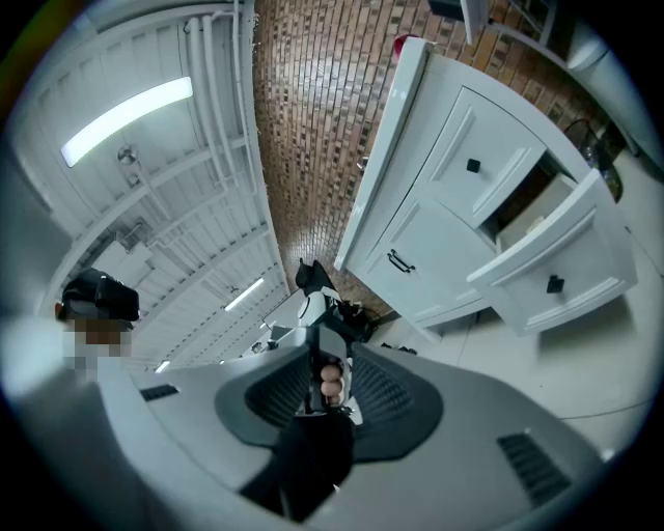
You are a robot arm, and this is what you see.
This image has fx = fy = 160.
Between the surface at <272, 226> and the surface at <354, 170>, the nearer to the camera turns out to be the surface at <354, 170>.
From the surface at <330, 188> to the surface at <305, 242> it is 0.95 meters.
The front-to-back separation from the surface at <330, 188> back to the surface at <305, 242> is 0.82 meters.
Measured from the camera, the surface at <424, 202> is 0.41 meters away.
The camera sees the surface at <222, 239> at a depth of 2.12 meters.
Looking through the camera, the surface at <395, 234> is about 0.55 meters away.
